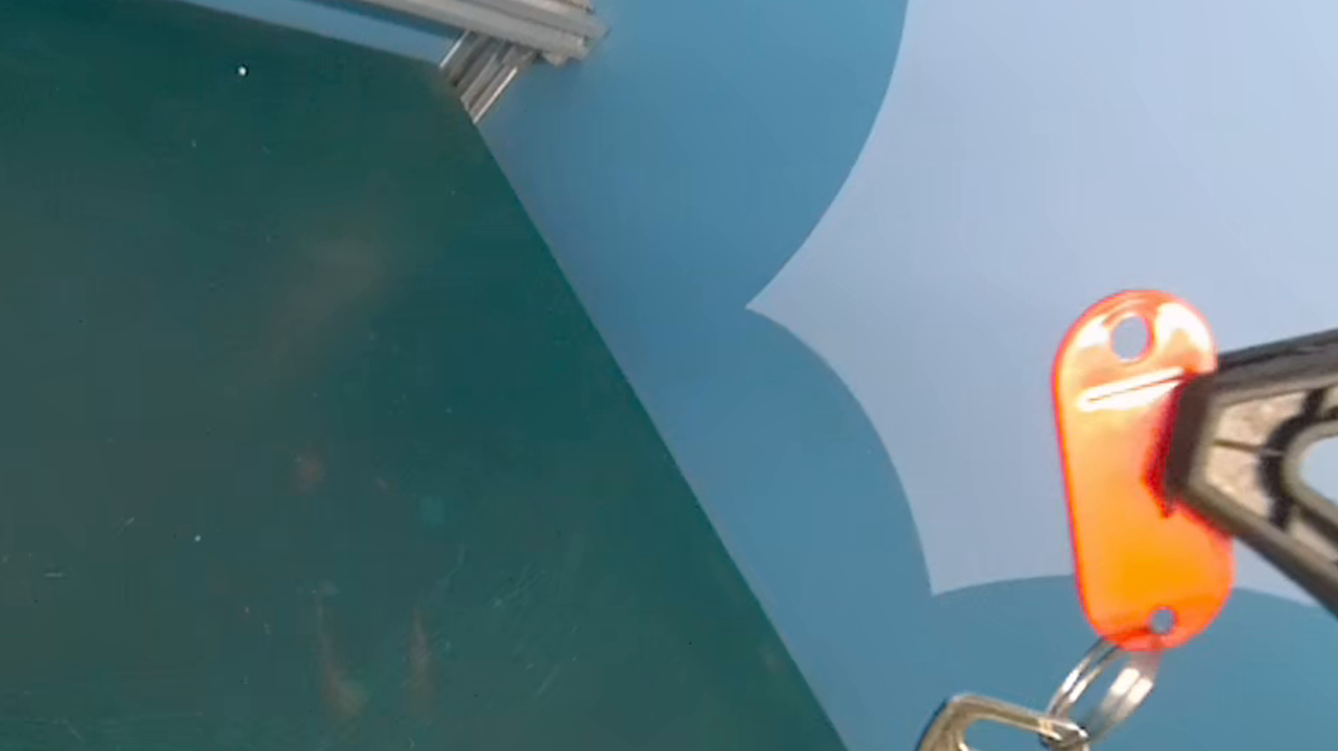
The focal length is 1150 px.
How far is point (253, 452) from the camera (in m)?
0.503
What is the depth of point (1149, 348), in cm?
15.9
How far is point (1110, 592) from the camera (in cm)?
16.6
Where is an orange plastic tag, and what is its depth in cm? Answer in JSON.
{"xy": [1149, 555], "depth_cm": 16.4}
